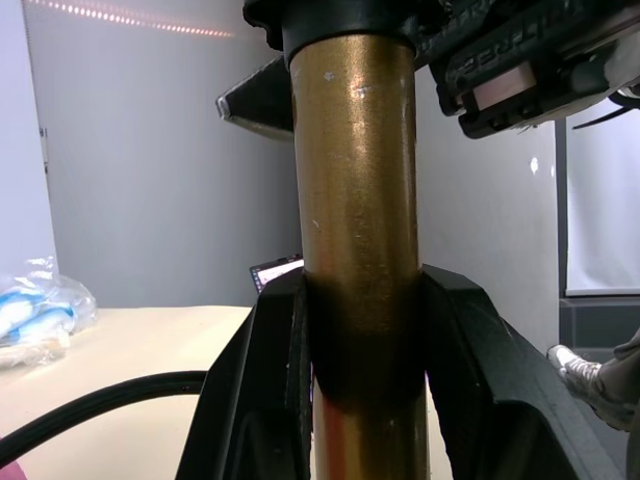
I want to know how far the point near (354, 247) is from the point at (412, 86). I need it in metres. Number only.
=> 0.036
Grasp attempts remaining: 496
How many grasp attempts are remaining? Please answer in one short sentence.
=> There are 496 grasp attempts remaining.
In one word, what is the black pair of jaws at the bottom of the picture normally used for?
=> Gripping
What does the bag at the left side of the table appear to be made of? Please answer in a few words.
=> Clear, thin plastic
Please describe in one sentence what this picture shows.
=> A shiny brass-coloured cylinder with a black fitting at its top stands between two black gripper fingers, with a pale tabletop, a clear plastic bag and grey panels behind it.
